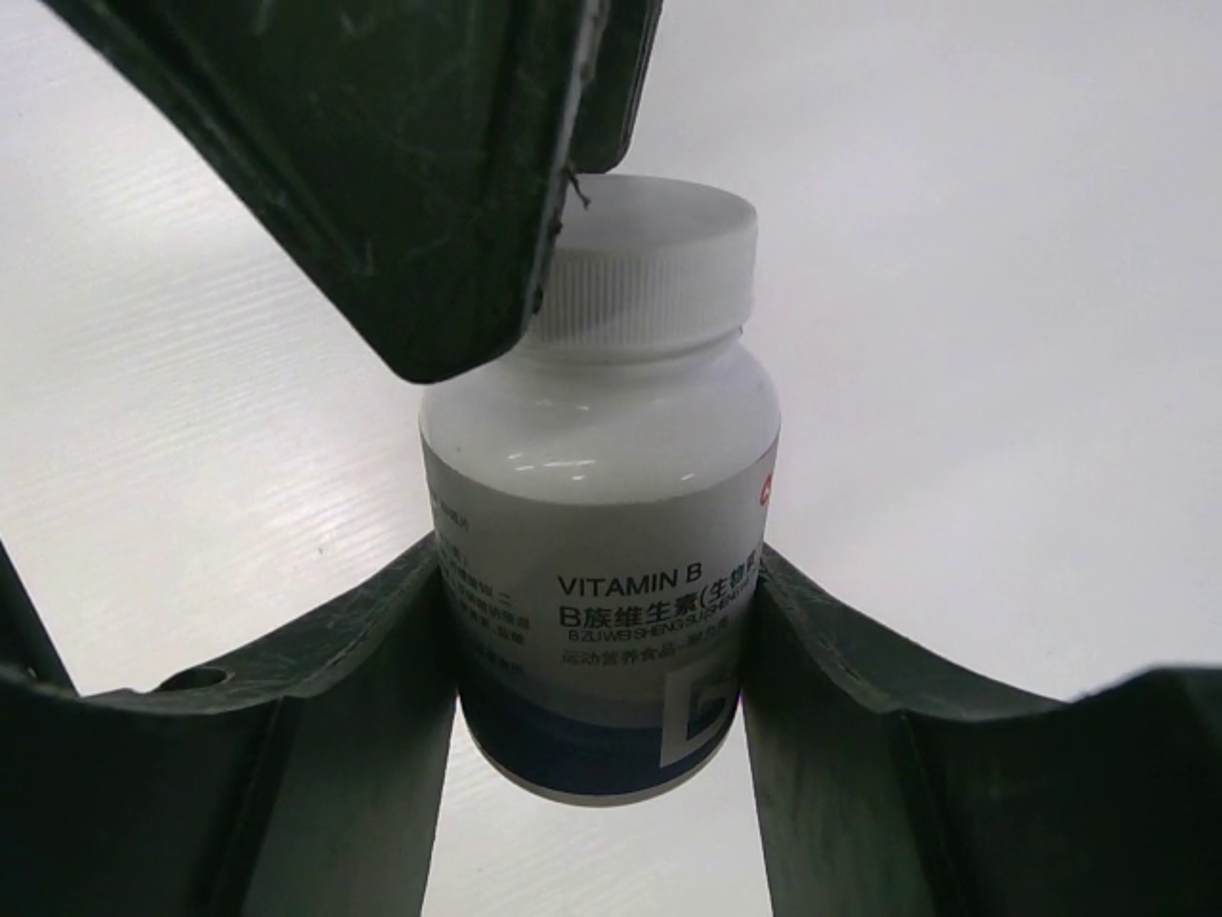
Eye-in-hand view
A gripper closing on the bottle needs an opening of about 4.4 centimeters.
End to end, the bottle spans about 8.8 centimeters.
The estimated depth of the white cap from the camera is 7.7 centimeters.
